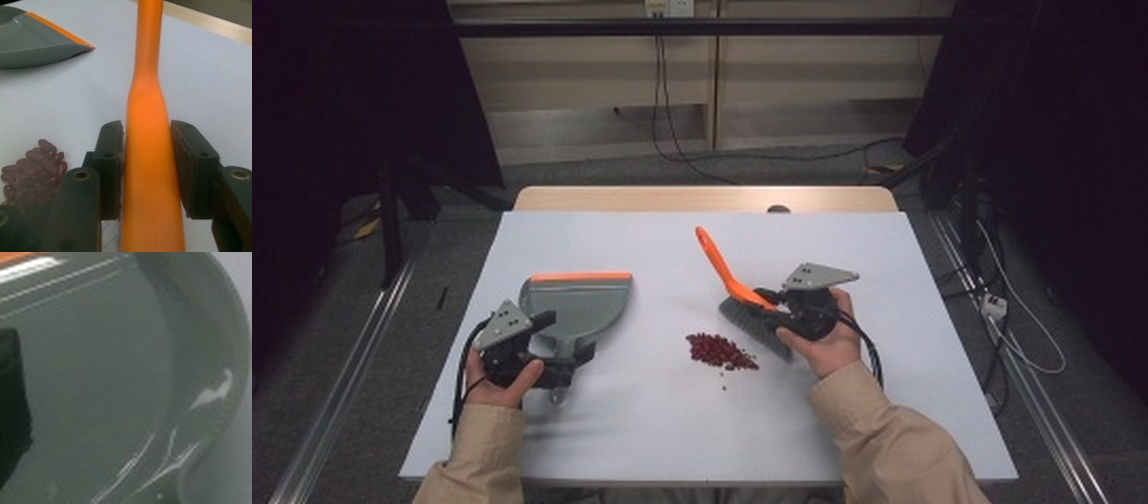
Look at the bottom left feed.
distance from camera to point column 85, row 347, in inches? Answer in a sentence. The depth of point column 85, row 347 is 8.1 in.
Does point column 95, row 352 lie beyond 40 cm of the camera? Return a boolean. false
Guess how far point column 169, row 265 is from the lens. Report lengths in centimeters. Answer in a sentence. The camera is separated from point column 169, row 265 by 22.2 cm.
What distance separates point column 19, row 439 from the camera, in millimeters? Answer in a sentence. The camera is separated from point column 19, row 439 by 93 mm.
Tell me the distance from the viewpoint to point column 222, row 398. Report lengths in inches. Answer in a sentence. In camera coordinates, point column 222, row 398 has a depth of 7.4 in.
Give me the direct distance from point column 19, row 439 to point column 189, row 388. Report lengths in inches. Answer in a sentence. The real-world distance between point column 19, row 439 and point column 189, row 388 is approximately 4.2 in.
